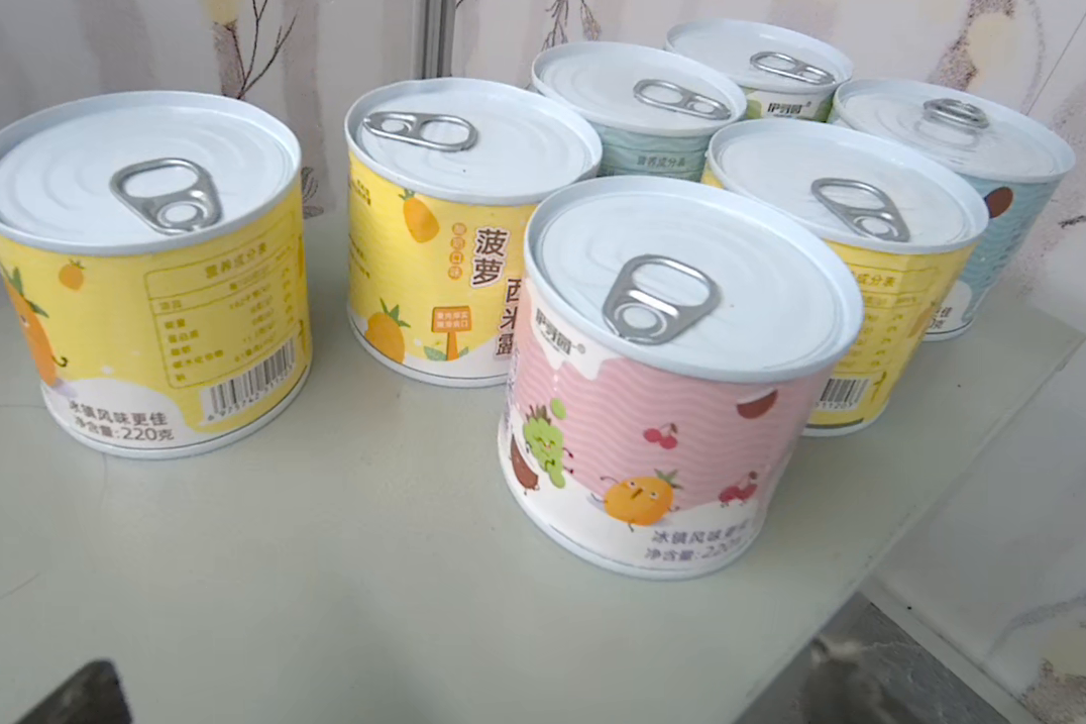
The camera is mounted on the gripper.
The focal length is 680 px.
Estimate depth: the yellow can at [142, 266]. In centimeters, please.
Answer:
Along the camera's viewing axis, the yellow can at [142, 266] is 15 cm out.
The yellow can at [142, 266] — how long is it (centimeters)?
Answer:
The overall length of the yellow can at [142, 266] works out to 10 cm.
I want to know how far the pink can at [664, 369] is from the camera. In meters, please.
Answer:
Along the camera's viewing axis, the pink can at [664, 369] is 0.13 m out.
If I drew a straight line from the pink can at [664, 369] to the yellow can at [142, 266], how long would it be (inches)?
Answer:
distance from the pink can at [664, 369] to the yellow can at [142, 266] is roughly 4 in
